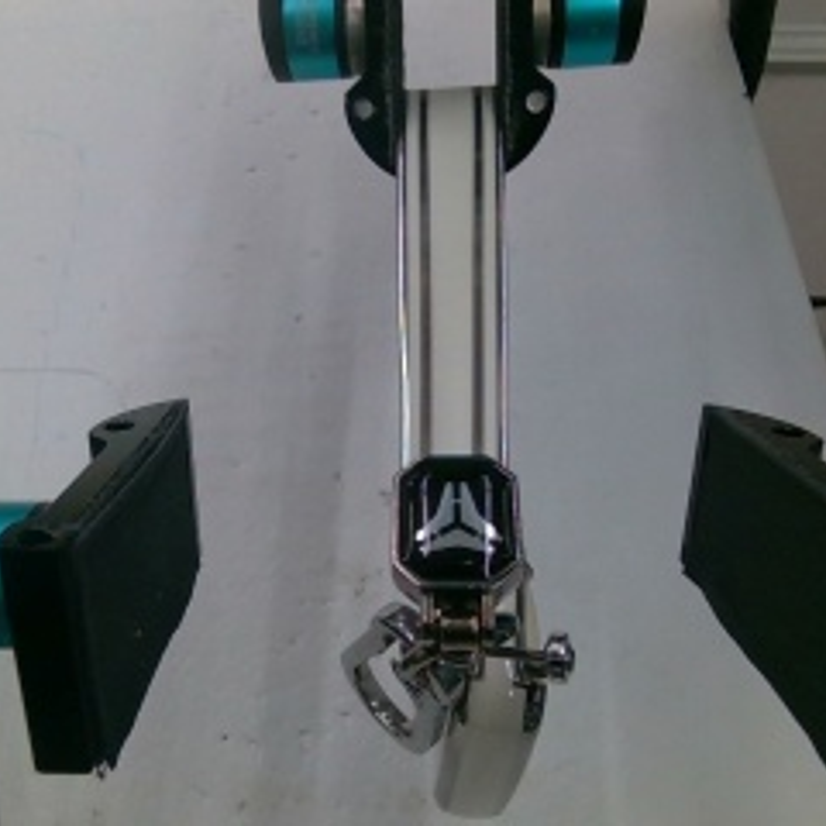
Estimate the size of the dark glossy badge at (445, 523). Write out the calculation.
True size: about 1.5 cm
Endpoints: (400, 523), (514, 523)
Size in the image = 514 - 400 = 114 px
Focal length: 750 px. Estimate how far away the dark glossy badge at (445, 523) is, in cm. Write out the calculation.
Depth = focal length * true size / size in the image = 750 * 1.5 / 114 = 9.9 cm
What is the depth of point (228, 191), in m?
0.329
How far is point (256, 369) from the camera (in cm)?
29.2
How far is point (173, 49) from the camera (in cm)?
36.9
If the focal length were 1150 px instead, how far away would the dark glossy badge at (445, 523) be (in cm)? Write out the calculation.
Depth = focal length * true size / size in the image = 1150 * 1.5 / 114 = 15.1 cm
